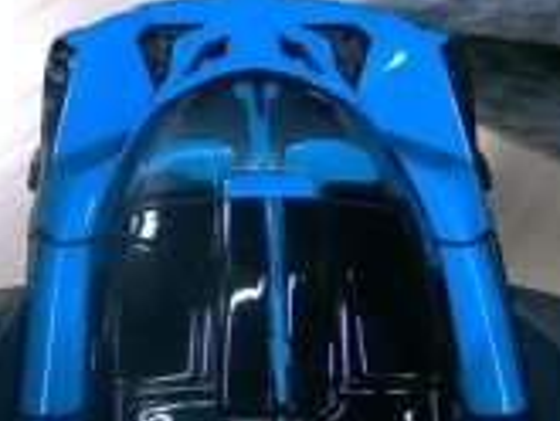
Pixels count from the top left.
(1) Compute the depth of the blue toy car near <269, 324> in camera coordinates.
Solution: roughly 8 centimetres
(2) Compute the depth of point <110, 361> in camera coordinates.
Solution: roughly 8 centimetres
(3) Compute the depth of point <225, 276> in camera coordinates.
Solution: roughly 8 centimetres
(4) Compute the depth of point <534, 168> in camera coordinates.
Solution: roughly 24 centimetres
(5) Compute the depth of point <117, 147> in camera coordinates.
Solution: roughly 10 centimetres
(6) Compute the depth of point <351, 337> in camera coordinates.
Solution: roughly 8 centimetres
